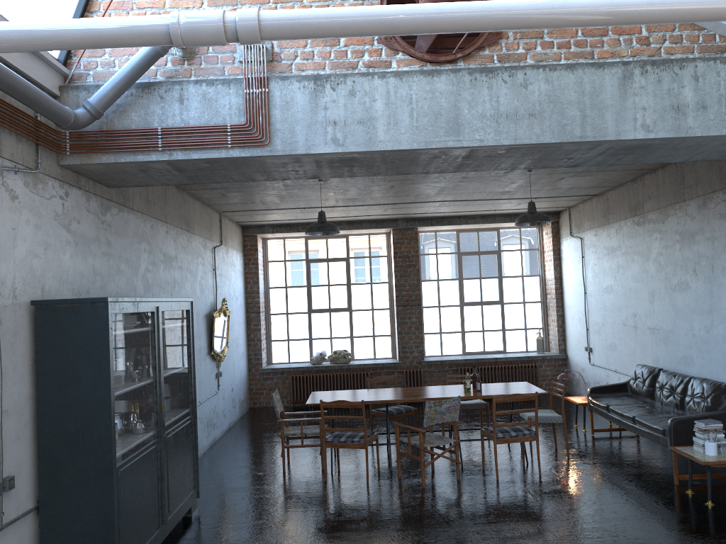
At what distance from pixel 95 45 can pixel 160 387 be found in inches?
167

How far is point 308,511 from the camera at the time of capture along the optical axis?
6.57m

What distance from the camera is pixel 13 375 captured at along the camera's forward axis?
4.42 m

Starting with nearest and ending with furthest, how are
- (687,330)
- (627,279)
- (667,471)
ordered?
(667,471)
(687,330)
(627,279)

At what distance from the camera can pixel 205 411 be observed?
9698mm

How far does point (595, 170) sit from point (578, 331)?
4.57 meters

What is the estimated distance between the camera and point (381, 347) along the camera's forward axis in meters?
14.3

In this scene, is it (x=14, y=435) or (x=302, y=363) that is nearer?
(x=14, y=435)

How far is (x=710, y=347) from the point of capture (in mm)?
7890

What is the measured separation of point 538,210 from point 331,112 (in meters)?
8.91

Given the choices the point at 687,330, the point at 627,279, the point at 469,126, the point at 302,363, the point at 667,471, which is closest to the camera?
the point at 469,126

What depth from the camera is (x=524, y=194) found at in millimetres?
10956

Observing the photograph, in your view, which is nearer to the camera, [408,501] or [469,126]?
[469,126]

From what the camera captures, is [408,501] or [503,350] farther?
[503,350]

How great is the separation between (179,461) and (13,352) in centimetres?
233

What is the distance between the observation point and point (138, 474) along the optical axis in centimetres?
514

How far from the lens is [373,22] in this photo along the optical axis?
2.03m

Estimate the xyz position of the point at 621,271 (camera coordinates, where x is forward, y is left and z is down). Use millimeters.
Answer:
(10449, -4295, -6)

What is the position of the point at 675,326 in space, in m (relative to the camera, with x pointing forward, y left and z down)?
(8.73, -4.34, 0.75)

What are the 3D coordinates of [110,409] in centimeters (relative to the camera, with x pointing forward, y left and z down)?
(460, 185, 100)

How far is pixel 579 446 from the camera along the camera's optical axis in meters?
8.78

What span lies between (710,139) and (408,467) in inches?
202

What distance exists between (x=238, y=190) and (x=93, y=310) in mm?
4954
